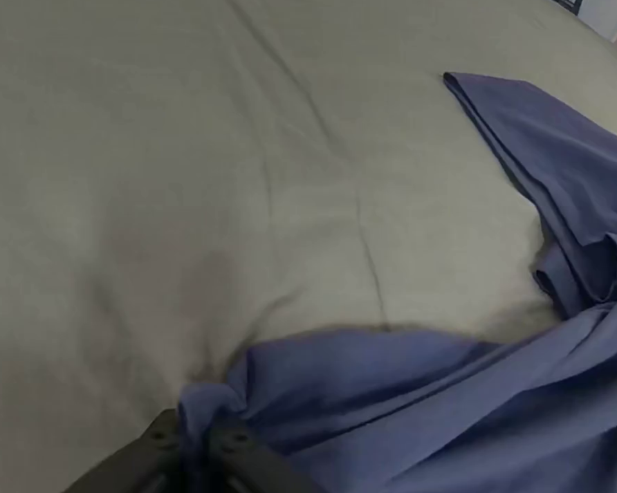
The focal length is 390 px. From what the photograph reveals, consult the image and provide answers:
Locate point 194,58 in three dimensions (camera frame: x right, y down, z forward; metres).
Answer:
(-0.052, -0.095, 0.176)

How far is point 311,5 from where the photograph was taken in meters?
0.255

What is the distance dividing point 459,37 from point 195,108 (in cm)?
27.2

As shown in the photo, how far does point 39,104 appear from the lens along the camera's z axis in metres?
0.133

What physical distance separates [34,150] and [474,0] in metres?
0.549

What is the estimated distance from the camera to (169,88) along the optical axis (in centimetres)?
15.8

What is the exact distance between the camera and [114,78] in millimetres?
153

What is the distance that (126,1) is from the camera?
20.1 centimetres

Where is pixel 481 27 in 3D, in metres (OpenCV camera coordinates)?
(0.196, -0.225, 0.359)

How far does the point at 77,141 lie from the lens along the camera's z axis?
0.427 ft

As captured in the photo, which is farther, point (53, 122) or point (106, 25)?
point (106, 25)

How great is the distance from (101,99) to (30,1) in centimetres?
14.3

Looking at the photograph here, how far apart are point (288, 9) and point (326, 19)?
2.6 cm

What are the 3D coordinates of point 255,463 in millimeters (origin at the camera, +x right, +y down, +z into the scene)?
(-10, 49, 79)

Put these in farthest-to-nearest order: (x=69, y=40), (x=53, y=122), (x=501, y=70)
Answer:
(x=501, y=70)
(x=69, y=40)
(x=53, y=122)

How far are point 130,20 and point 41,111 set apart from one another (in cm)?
9.3

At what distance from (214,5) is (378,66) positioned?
110mm

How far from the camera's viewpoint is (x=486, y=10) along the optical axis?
42.8 cm

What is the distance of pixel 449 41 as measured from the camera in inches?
11.53

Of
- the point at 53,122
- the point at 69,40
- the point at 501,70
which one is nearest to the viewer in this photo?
the point at 53,122

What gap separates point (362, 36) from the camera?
244 mm
